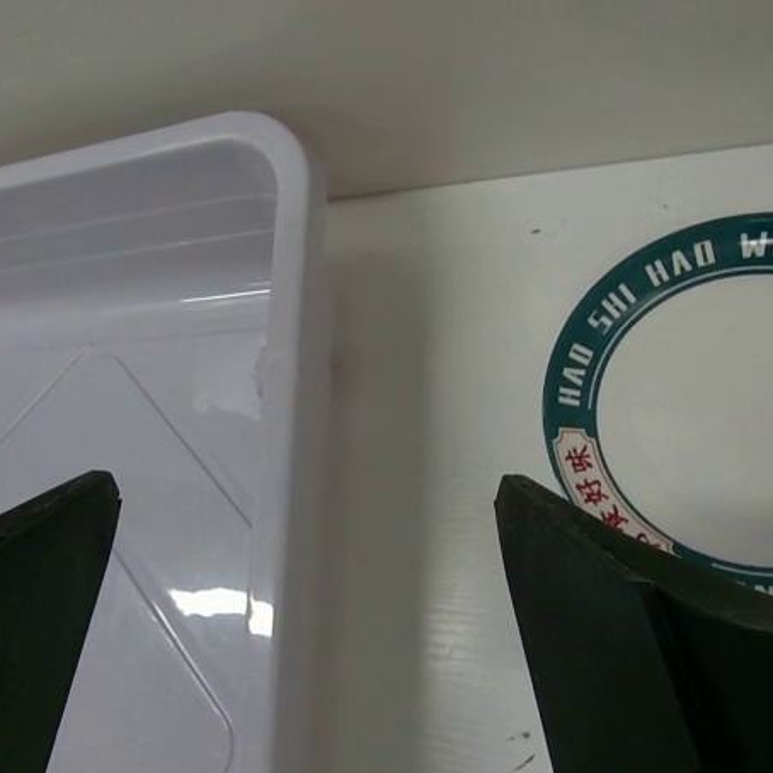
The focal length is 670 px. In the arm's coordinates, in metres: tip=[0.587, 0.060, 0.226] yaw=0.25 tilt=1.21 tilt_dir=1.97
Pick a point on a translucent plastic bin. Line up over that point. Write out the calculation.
Translucent plastic bin: pixel (11, 331)
Spot straight below the gripper: (475, 560)
Error right in the image: about -0.321 m
Error up in the image: about 0.170 m
Image right, in the arm's axes = (cos(yaw), sin(yaw)) = (cos(0.25), sin(0.25)) = (0.969, 0.247)
Image up, in the arm's axes = (-sin(yaw), cos(yaw)) = (-0.247, 0.969)
Move = error right * image right + error up * image up = -0.321 * (0.969, 0.247) + 0.170 * (-0.247, 0.969) = (-0.353, 0.085) m
Goal = tip + move = (0.587, 0.060) + (-0.353, 0.085) = (0.234, 0.145) m
Distance to move = sqrt((-0.353)^2 + 0.085^2) = 0.363 m
Lined up before the move (within 0.02 m)? 0.363 >= 0.02, so no
